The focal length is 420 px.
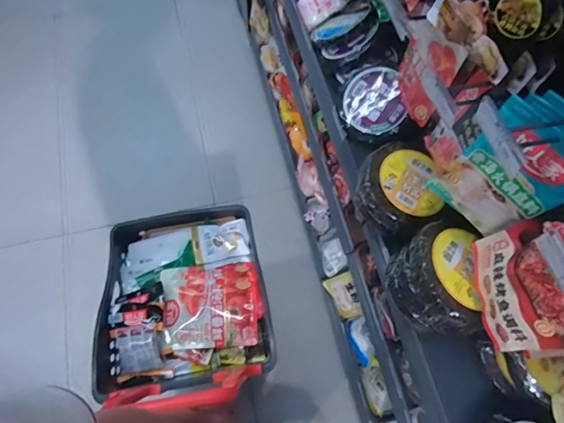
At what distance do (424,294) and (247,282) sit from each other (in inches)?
18.75

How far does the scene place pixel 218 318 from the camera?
3.382ft

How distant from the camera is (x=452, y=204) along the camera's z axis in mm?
756

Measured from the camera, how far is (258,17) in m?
1.757

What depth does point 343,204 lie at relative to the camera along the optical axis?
128.6cm

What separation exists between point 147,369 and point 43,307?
1019 millimetres

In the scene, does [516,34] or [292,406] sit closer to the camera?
[516,34]

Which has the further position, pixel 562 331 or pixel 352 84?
pixel 352 84

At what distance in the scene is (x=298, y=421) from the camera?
1412 mm

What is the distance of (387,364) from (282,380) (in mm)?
423

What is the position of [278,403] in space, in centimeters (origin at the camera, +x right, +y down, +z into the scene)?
(-1.3, 64.6, 142.2)

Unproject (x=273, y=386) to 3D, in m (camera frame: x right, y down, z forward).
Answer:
(-0.029, 0.591, 1.431)

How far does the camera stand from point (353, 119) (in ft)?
3.599

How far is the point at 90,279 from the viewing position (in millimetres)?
1740

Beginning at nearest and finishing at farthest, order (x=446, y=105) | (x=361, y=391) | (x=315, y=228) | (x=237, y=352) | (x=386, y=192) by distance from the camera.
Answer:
(x=446, y=105) < (x=386, y=192) < (x=237, y=352) < (x=361, y=391) < (x=315, y=228)

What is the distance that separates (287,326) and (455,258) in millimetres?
825

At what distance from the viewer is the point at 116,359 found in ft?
3.231

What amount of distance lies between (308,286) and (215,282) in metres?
0.579

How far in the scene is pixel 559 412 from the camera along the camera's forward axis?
65.9 centimetres

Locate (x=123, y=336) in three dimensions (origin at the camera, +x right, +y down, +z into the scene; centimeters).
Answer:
(-36.5, 28.7, 97.6)

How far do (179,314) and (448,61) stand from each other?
815mm

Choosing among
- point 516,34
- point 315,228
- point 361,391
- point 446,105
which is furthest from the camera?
point 315,228

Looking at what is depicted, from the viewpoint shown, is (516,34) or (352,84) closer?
(516,34)
